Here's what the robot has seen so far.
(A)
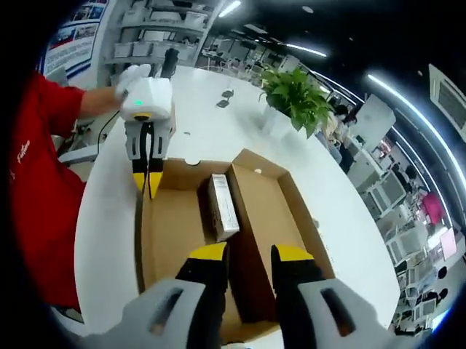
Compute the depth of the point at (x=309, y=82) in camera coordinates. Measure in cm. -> 49.7 cm.
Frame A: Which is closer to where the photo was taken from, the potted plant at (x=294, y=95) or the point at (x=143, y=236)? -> The point at (x=143, y=236).
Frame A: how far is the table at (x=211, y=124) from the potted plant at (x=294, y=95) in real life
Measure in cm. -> 34.7 cm.
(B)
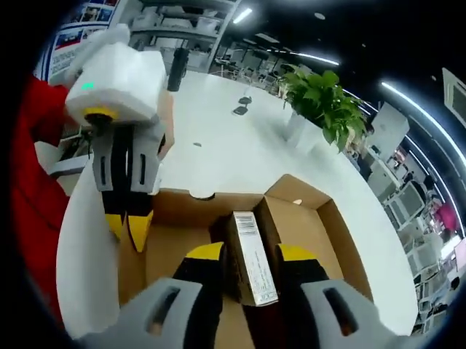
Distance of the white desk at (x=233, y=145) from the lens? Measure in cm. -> 42.1 cm.
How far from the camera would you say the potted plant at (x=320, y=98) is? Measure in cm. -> 41.4 cm.
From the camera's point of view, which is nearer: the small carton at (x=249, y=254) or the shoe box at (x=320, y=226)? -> The small carton.
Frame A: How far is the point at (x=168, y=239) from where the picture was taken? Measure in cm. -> 23.1 cm.
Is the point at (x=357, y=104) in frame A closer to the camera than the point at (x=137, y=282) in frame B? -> No.
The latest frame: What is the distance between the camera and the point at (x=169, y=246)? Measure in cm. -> 17.8 cm.
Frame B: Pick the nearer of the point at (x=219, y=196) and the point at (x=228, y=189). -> The point at (x=219, y=196).
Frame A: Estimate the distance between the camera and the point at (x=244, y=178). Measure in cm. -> 29.8 cm.
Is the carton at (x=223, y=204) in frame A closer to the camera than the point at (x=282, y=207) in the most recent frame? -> No.
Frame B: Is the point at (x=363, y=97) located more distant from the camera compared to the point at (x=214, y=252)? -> Yes.
